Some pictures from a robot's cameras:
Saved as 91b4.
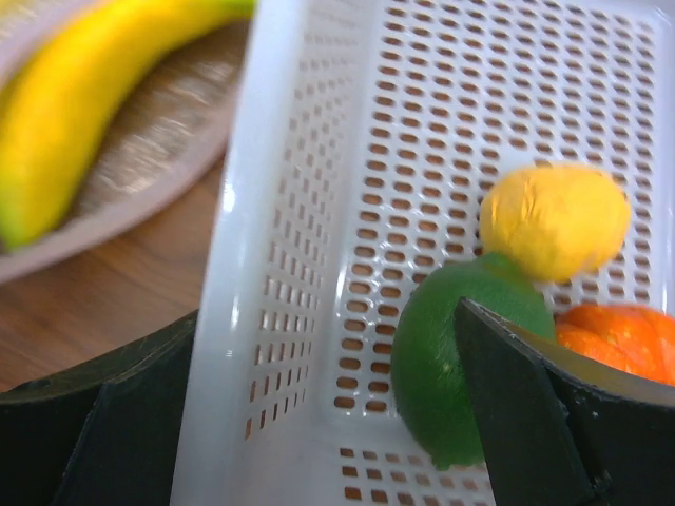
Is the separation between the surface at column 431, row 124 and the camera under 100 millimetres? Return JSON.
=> {"value": false}
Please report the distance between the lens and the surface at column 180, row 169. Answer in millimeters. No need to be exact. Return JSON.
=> {"value_mm": 216}
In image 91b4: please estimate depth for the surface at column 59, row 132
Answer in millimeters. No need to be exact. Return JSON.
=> {"value_mm": 190}
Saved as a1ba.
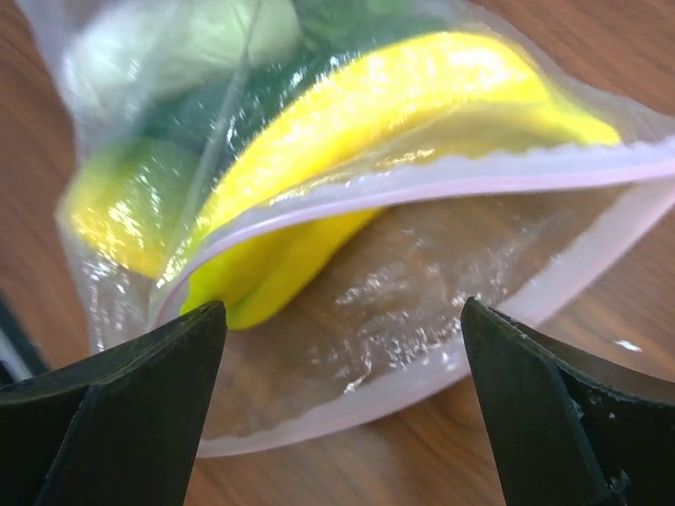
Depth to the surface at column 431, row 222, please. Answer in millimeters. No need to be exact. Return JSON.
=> {"value_mm": 203}
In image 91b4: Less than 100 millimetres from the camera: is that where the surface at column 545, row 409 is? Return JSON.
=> {"value": true}
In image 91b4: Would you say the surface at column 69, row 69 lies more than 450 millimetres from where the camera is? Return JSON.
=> {"value": false}
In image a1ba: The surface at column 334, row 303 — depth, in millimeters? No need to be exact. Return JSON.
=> {"value_mm": 209}
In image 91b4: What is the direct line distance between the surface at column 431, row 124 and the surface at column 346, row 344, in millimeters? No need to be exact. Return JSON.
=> {"value_mm": 127}
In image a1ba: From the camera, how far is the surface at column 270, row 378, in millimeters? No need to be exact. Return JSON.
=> {"value_mm": 211}
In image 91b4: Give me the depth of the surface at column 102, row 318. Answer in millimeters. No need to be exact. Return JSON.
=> {"value_mm": 201}
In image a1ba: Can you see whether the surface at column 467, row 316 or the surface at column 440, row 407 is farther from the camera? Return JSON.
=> {"value": "surface at column 440, row 407"}
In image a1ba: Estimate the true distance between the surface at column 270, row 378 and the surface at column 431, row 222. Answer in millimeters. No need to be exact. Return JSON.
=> {"value_mm": 113}
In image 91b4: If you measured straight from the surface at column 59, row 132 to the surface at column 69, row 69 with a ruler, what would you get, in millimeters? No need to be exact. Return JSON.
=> {"value_mm": 29}
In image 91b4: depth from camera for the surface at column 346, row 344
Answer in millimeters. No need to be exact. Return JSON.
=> {"value_mm": 204}
